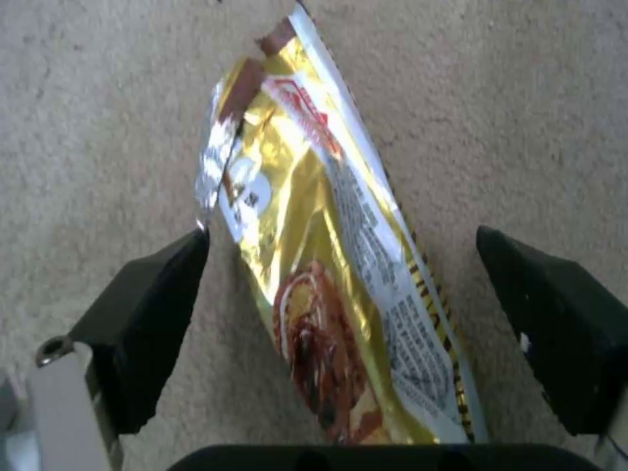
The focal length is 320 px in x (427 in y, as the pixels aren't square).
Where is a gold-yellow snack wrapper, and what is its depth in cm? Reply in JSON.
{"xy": [328, 261], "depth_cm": 10.6}
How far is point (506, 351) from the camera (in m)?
0.14
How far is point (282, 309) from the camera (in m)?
0.11
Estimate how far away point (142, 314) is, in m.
0.08
